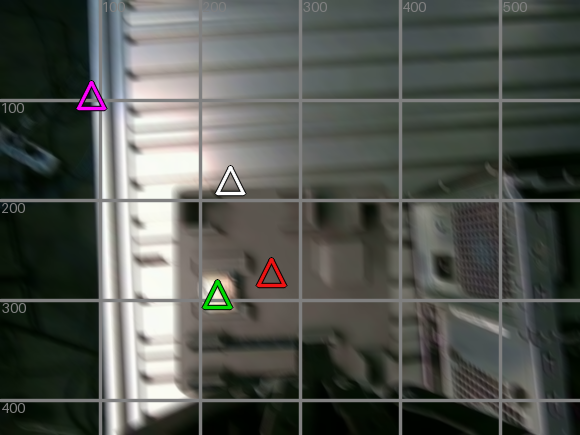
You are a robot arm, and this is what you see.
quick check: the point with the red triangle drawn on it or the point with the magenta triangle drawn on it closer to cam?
The point with the red triangle drawn on it
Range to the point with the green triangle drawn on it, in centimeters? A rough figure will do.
35cm
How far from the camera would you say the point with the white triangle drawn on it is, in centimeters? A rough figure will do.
38cm
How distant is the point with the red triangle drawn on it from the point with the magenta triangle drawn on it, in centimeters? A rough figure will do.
118cm
